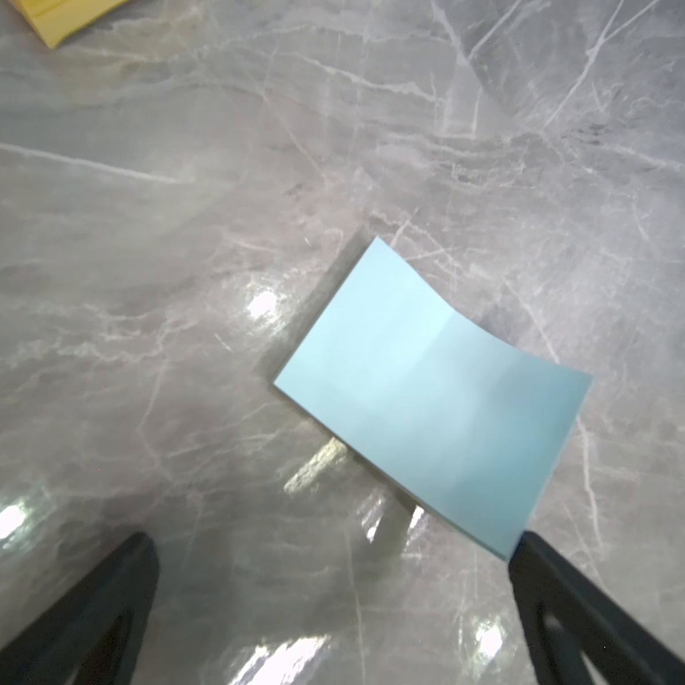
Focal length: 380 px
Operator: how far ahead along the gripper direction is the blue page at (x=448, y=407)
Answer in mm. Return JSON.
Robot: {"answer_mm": 33}
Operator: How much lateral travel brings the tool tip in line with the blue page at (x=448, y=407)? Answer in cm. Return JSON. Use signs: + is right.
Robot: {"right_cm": 3.4}
